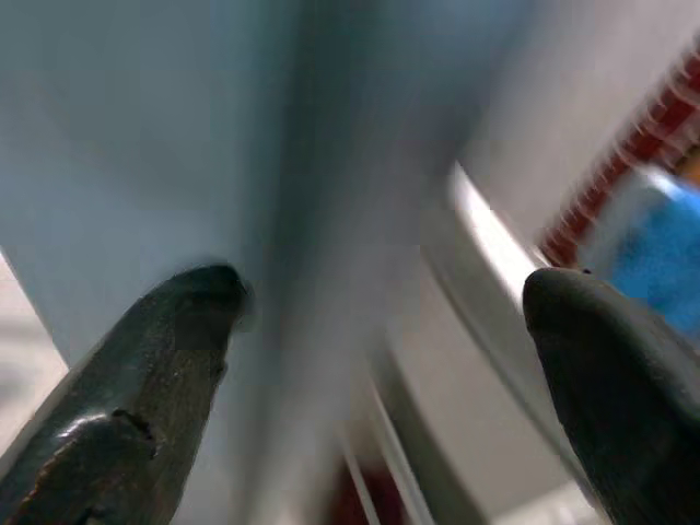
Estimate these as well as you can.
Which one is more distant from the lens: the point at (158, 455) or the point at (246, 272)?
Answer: Looks like the point at (246, 272).
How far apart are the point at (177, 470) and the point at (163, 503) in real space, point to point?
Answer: Best guess: 0.005 m.
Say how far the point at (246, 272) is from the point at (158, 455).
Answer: Somewhere around 0.041 m.
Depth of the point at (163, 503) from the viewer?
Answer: It's roughly 0.070 m from the lens.
